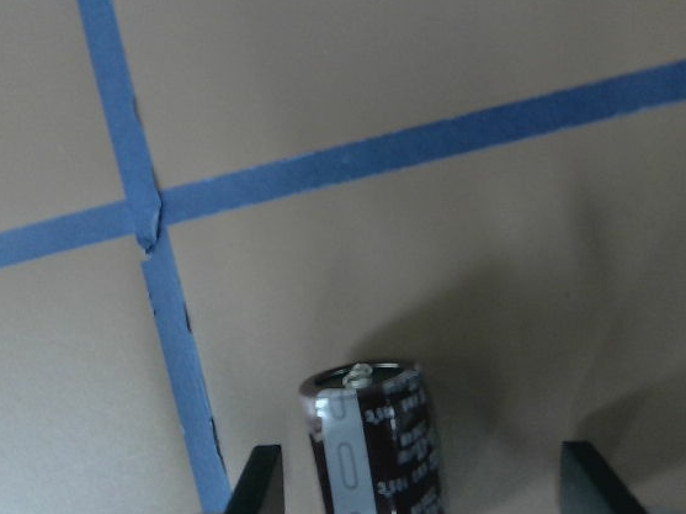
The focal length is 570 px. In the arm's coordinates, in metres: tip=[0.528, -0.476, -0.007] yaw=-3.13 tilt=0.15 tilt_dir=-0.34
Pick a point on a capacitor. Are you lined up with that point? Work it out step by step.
Capacitor: pixel (373, 461)
Spot straight below the gripper: (418, 466)
Error right in the picture ≈ -0.008 m
Error up in the picture ≈ 0.016 m
Picture right, in the arm's axes = (cos(yaw), sin(yaw)) = (cos(-3.13), sin(-3.13)) = (-1.000, -0.012)
Picture up, in the arm's axes = (-sin(yaw), cos(yaw)) = (0.012, -1.000)
Move = error right × picture right + error up × picture up = -0.008 × (-1.000, -0.012) + 0.016 × (0.012, -1.000) = (0.008, -0.016) m
Target = tip + move = (0.528, -0.476) + (0.008, -0.016) = (0.536, -0.492) m
Distance to move = √(0.008² + (-0.016)²) = 0.018 m
Lined up (within 0.02 m)? 0.018 < 0.02, so yes
